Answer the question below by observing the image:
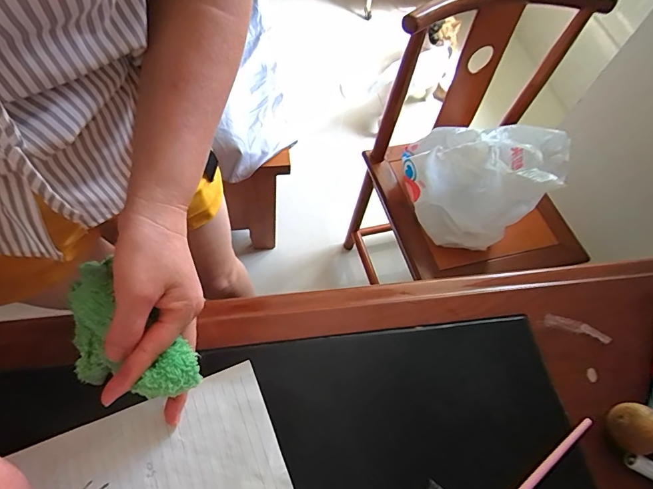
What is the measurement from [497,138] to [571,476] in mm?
611

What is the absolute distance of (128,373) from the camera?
27.5 cm

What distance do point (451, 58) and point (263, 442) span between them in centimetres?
153.5

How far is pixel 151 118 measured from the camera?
0.290m

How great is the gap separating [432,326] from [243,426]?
0.190 metres

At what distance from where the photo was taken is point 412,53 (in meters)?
0.714

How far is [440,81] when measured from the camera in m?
1.621

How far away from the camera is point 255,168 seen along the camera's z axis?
0.861 meters

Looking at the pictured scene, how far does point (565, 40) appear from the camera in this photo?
2.467 ft

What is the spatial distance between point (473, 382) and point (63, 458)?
331 millimetres

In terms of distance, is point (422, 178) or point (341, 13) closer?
point (422, 178)

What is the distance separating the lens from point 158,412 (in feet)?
1.031

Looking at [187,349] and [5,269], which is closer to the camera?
[187,349]

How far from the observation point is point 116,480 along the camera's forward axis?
0.288 meters

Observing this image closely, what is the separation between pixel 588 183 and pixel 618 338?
37.59 inches

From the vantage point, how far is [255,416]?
321 mm

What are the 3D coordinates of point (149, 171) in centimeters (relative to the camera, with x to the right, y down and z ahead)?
(-12.7, -5.2, 28.0)

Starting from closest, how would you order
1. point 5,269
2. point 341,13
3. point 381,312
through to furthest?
1. point 381,312
2. point 5,269
3. point 341,13

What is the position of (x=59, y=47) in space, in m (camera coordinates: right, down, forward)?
(-0.166, -0.122, 0.241)

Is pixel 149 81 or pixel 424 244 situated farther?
pixel 424 244

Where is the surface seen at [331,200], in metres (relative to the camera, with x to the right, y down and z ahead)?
(0.019, -0.175, 1.589)

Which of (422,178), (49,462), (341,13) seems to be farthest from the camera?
(341,13)

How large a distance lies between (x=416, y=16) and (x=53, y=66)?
1.827 feet
